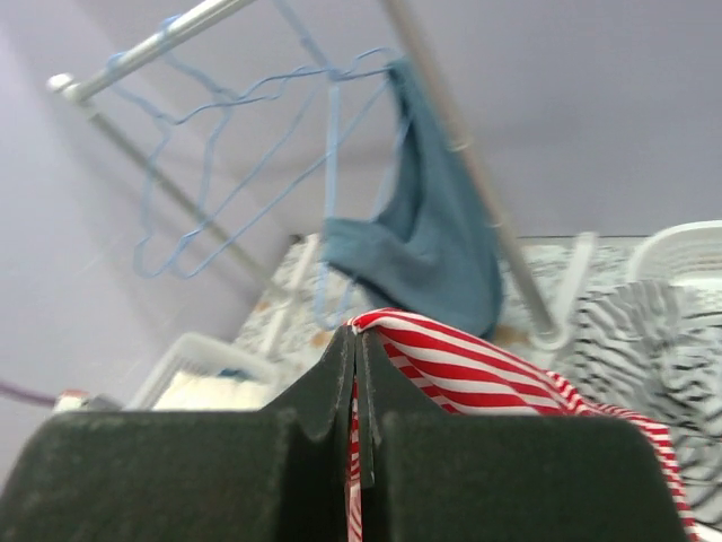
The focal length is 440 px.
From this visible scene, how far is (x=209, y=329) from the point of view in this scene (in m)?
1.01

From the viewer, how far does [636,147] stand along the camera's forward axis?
57.2 cm

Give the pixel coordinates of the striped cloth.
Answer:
[474,378]

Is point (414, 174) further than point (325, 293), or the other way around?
point (325, 293)

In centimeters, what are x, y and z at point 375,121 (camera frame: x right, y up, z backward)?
(2.2, 25.4, -72.7)

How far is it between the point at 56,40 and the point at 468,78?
702 mm

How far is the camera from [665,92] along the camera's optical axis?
0.51 meters

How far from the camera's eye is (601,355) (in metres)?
0.47

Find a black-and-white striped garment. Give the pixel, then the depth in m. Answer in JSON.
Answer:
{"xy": [637, 340], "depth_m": 0.494}

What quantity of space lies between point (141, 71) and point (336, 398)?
0.99m

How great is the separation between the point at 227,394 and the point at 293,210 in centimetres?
45.0

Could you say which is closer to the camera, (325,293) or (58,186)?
(58,186)

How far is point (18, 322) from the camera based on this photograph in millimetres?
729

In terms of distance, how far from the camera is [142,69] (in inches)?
33.79

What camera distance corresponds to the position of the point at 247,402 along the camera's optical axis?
31.19 inches

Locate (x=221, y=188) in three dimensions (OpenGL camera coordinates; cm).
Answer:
(-32.1, 20.2, -101.5)

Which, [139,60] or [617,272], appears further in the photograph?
[617,272]

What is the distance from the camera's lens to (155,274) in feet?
2.96

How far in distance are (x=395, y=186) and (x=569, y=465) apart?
47.5 cm
